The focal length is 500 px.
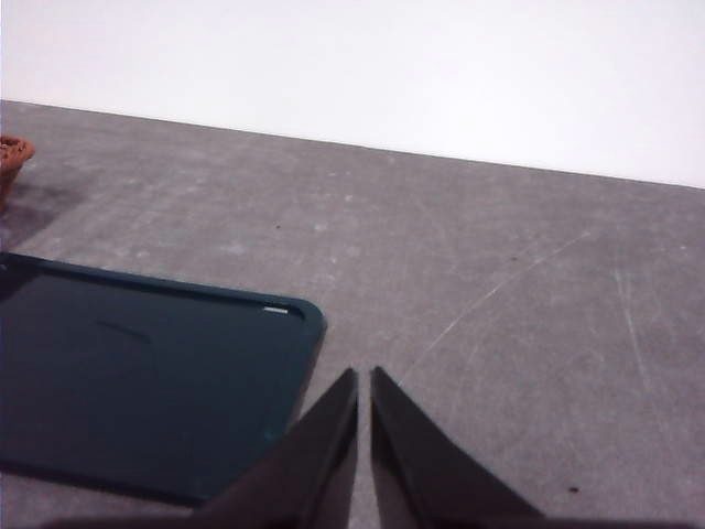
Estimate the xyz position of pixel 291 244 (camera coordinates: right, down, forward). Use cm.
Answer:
(-6.4, -1.7, 45.4)

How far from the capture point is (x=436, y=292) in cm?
40.5

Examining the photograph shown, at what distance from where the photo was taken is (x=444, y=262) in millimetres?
451

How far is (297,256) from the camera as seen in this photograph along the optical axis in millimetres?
437

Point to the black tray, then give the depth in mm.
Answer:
(133,376), 291 mm

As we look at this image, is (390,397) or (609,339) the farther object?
(609,339)

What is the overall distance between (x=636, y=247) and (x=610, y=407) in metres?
0.266

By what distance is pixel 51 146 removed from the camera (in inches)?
24.15

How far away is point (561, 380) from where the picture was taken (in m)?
0.326

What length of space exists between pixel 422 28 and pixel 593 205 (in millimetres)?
312

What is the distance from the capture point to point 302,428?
0.089m

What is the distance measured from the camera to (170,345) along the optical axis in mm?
315

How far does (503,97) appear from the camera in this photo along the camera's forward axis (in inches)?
26.58

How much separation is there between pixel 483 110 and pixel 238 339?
509 mm

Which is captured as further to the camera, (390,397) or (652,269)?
(652,269)

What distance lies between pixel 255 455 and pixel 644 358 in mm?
277

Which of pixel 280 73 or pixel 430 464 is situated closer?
pixel 430 464

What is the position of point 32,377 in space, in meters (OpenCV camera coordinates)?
(-0.186, 0.065, 0.283)
